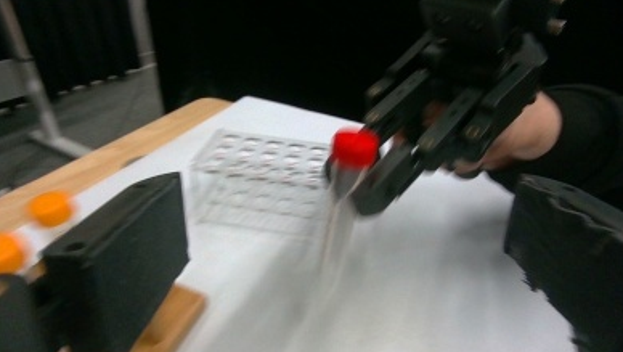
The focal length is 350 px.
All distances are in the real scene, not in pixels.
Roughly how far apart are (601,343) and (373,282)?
0.263 metres

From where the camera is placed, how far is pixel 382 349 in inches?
10.42

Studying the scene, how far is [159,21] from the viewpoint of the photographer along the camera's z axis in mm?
1319

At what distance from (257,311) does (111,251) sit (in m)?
0.243

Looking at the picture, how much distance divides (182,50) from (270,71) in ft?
1.399

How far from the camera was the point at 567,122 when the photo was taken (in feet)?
0.864

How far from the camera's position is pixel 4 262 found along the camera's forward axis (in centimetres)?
15.8

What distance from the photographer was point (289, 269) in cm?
32.3

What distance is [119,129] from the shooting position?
1780mm

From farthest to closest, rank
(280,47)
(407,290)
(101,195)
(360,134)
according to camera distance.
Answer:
(280,47)
(101,195)
(407,290)
(360,134)

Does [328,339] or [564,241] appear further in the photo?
[328,339]

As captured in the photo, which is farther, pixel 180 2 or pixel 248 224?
pixel 180 2

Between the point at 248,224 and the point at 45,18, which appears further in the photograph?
the point at 45,18

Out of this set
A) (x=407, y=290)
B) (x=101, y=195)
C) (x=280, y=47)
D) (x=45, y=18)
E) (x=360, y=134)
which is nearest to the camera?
(x=360, y=134)

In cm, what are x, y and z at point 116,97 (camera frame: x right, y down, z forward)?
(-118.4, -47.7, 209.8)

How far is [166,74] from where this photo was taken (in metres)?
1.448

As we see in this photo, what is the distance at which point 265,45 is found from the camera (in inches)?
49.14

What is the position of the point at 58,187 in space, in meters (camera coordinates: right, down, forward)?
(-0.314, 0.014, 0.429)

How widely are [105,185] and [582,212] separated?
44.9 centimetres

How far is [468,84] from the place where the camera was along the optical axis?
200 mm

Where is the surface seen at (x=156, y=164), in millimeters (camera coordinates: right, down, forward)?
(-201, -15, 451)

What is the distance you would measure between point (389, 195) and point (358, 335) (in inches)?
5.92

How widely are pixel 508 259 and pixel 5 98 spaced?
1.868 meters
